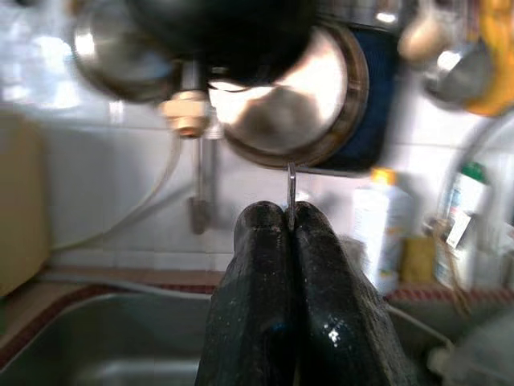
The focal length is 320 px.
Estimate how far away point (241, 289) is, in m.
0.062
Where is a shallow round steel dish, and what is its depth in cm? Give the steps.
Location: (297, 120)
Edge pixels: (229, 141), (366, 68)
Apparent span = sqrt((366 - 229)^2 + (141 - 68)^2) = 155 px
Physical span: about 25.6 cm
Distance = focal length * physical span / apparent span = 320 * 25.6 / 155 = 52.9 cm
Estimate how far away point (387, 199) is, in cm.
53.7
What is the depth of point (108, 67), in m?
0.448
